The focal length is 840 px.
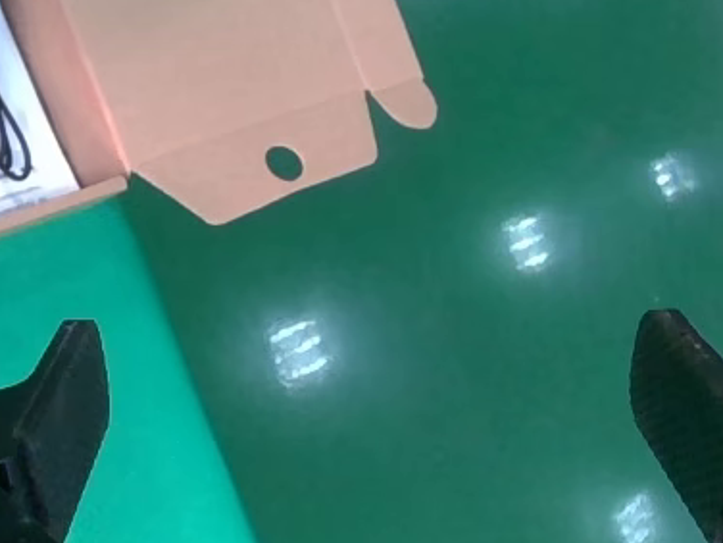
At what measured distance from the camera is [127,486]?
1.607 ft

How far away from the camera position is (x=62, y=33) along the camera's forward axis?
49.2cm

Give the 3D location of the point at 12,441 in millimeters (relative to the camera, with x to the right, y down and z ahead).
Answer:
(-46, 23, 108)

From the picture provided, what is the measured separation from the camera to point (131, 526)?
0.49 m

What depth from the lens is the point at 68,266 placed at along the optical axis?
494mm

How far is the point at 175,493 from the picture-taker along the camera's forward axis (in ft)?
1.67

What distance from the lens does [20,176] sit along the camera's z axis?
1.599 ft

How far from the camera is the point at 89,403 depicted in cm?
13.4

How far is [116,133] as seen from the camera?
1.633 feet

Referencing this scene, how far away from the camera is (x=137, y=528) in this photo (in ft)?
1.60
